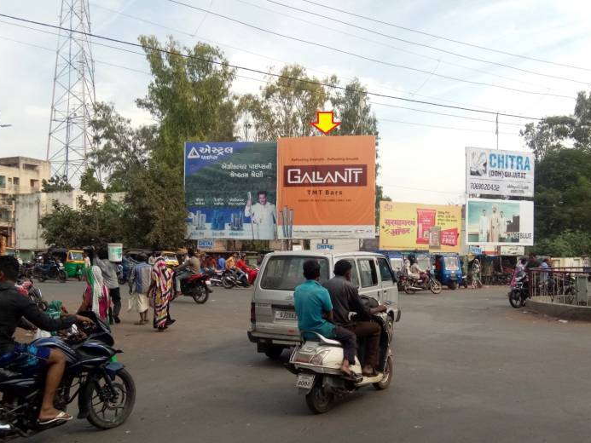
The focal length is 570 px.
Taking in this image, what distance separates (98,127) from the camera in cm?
5257

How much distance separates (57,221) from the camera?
3866cm

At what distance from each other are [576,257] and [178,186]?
2755 centimetres

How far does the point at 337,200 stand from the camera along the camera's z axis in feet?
108

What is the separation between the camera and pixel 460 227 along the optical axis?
129 feet

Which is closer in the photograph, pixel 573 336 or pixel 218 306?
pixel 573 336

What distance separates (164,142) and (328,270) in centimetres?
3736

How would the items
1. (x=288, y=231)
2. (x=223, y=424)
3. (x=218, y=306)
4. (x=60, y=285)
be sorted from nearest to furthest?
1. (x=223, y=424)
2. (x=218, y=306)
3. (x=60, y=285)
4. (x=288, y=231)

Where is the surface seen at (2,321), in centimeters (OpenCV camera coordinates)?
(-256, 87, 498)

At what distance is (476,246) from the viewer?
39.5 meters

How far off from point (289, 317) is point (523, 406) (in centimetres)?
360

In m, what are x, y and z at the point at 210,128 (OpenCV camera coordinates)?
(-6.65, -7.28, 44.61)

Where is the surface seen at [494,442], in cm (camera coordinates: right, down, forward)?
(179, 199, 516)

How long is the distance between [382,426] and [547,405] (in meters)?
2.07

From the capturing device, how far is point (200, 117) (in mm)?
43801

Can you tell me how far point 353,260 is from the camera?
9.23 metres

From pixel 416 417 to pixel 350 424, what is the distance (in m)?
0.74

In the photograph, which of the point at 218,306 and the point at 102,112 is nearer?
the point at 218,306

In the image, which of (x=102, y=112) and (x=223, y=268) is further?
(x=102, y=112)

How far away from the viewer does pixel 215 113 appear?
4402 centimetres

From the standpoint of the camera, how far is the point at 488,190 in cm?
3752

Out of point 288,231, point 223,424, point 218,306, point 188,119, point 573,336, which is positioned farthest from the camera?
point 188,119

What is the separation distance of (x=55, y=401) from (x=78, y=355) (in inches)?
17.7
